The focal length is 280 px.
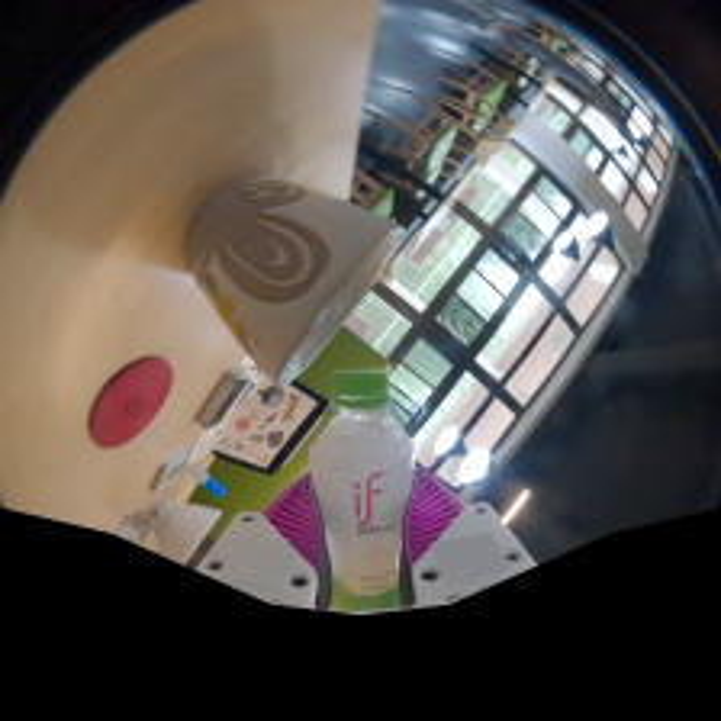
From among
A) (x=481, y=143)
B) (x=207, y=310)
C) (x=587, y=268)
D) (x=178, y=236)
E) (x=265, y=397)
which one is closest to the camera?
(x=178, y=236)

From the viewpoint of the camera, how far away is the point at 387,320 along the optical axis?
122.52 inches

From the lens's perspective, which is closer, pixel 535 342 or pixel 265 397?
pixel 265 397

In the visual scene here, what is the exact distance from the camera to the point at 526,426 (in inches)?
114.95

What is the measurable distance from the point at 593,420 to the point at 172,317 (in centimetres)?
310.2

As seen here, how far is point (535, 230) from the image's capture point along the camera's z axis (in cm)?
263.5

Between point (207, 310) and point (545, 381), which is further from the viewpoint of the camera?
point (545, 381)

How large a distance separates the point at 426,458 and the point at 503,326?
1811 mm

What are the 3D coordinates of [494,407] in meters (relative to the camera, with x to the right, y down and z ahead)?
(1.606, 0.575, 3.101)

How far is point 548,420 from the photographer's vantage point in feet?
8.98

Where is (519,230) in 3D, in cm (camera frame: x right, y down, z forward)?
(188.6, -153.4, 269.0)

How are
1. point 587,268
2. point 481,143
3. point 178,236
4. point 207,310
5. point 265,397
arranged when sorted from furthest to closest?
1. point 587,268
2. point 481,143
3. point 265,397
4. point 207,310
5. point 178,236

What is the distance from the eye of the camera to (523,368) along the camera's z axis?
118.21 inches

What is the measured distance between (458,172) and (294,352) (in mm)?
3227

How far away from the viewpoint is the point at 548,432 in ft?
8.58

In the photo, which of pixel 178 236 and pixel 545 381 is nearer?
pixel 178 236

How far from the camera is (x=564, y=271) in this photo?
2.71 meters

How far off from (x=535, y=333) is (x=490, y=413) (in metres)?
1.12

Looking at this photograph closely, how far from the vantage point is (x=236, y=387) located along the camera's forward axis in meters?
0.35

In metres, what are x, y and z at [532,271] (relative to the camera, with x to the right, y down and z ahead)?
(2.027, -1.032, 2.757)

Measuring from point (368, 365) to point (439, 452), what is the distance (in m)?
1.59

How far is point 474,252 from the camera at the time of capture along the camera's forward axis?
9.407 feet

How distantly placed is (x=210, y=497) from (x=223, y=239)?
4.630 feet
